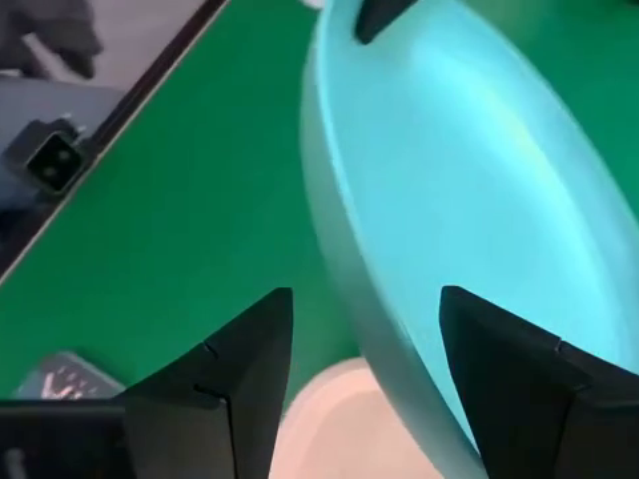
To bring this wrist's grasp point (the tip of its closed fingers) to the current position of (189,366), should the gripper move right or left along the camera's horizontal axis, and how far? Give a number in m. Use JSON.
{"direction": "left", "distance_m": 0.035}

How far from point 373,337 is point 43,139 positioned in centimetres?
34.6

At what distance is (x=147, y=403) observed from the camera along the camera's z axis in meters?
0.038

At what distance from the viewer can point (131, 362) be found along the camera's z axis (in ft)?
1.076

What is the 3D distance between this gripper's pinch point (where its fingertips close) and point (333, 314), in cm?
22.2

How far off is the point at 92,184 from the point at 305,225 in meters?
0.192

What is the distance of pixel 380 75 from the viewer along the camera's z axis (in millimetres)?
182

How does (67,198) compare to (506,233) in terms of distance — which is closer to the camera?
(506,233)

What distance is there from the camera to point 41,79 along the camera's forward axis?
0.445 metres

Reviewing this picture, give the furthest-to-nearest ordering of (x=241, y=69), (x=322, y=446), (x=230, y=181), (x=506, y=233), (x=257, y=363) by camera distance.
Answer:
(x=241, y=69)
(x=230, y=181)
(x=322, y=446)
(x=506, y=233)
(x=257, y=363)

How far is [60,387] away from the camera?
1.028 ft

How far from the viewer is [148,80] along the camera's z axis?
423mm

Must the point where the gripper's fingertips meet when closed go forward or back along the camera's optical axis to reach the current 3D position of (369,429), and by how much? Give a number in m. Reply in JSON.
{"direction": "forward", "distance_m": 0.185}

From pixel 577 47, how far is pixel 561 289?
1.046 feet

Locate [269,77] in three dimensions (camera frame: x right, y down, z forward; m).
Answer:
(-0.047, -0.153, 0.414)

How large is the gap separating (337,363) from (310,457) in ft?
0.208

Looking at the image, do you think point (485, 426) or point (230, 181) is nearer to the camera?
point (485, 426)

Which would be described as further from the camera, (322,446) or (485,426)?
(322,446)

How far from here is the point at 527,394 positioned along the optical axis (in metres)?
0.070

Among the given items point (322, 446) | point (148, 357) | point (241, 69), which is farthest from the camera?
point (241, 69)

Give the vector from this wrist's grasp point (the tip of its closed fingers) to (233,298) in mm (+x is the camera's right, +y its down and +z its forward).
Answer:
(-80, 27, 228)

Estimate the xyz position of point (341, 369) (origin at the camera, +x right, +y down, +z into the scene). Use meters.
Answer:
(0.015, 0.087, 0.294)

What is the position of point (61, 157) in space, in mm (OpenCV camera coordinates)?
(-211, -67, 363)

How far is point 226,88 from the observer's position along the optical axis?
1.354 ft

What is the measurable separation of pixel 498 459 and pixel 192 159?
0.356 metres

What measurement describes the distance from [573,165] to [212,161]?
0.278 meters

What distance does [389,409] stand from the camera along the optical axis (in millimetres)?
298
